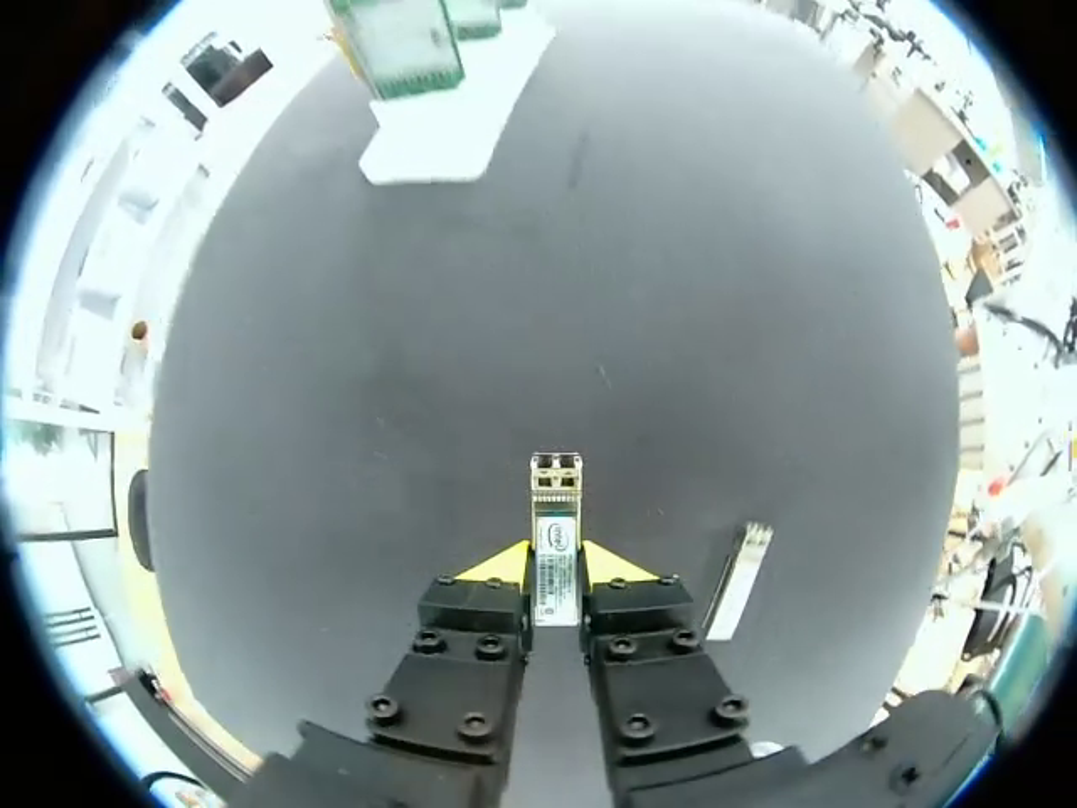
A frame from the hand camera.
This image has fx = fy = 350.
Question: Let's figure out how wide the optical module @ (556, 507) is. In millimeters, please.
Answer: 16 millimeters wide.

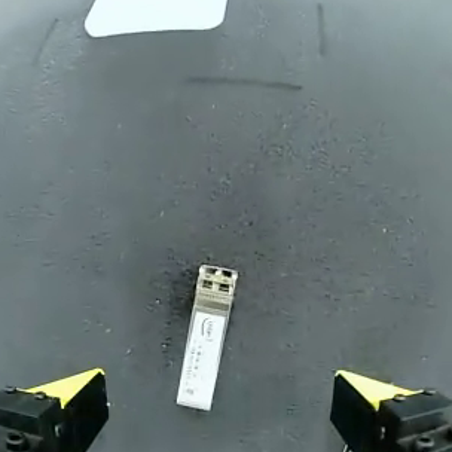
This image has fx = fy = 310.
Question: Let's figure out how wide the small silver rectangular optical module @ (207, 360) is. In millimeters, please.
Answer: 14 millimeters wide.

